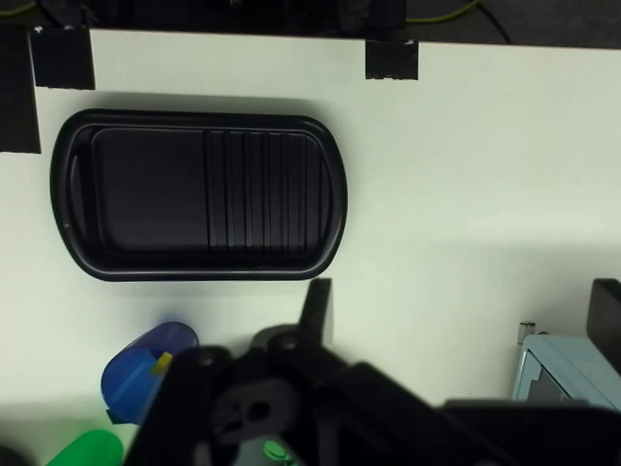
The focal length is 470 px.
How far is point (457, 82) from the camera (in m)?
0.46
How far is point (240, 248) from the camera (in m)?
0.48
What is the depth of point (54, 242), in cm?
45.2
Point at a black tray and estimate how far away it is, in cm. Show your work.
Pixel: (199, 196)
Endpoints: (51, 195), (346, 195)
Apparent span = 346 − 51 = 295 px
Real span ≈ 26.4 cm
Depth = focal length × real span ÷ apparent span = 470 × 26.4 ÷ 295 = 42.1 cm
